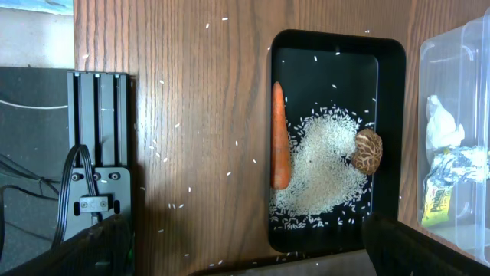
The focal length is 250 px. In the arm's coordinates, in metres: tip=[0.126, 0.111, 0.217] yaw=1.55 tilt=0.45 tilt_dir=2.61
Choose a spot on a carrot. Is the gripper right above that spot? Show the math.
Carrot: at (281, 158)
Where the gripper would land: (205, 152)
Gap right in the picture ≈ 0.092 m
Gap up in the picture ≈ -0.006 m
Picture right, in the arm's axes = (cos(yaw), sin(yaw)) = (cos(1.55), sin(1.55)) = (0.021, 1.000)
Picture up, in the arm's axes = (-sin(yaw), cos(yaw)) = (-1.000, 0.021)
Move = gap right * picture right + gap up * picture up = 0.092 * (0.021, 1.000) + (-0.006) * (-1.000, 0.021) = (0.008, 0.092) m
Target = tip + move = (0.126, 0.111) + (0.008, 0.092) = (0.134, 0.203) m
Distance to move = sqrt(0.008^2 + 0.092^2) = 0.092 m
Lined up (within 0.02 m)? 0.092 >= 0.02, so no
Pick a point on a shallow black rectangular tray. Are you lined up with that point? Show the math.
Shallow black rectangular tray: at (364, 70)
Where the gripper would land: (205, 152)
Gap right in the picture ≈ 0.224 m
Gap up in the picture ≈ 0.114 m
Picture right, in the arm's axes = (cos(yaw), sin(yaw)) = (cos(1.55), sin(1.55)) = (0.021, 1.000)
Picture up, in the arm's axes = (-sin(yaw), cos(yaw)) = (-1.000, 0.021)
Move = gap right * picture right + gap up * picture up = 0.224 * (0.021, 1.000) + 0.114 * (-1.000, 0.021) = (-0.109, 0.226) m
Target = tip + move = (0.126, 0.111) + (-0.109, 0.226) = (0.017, 0.337) m
Distance to move = sqrt((-0.109)^2 + 0.226^2) = 0.251 m
Lined up (within 0.02 m)? 0.251 >= 0.02, so no
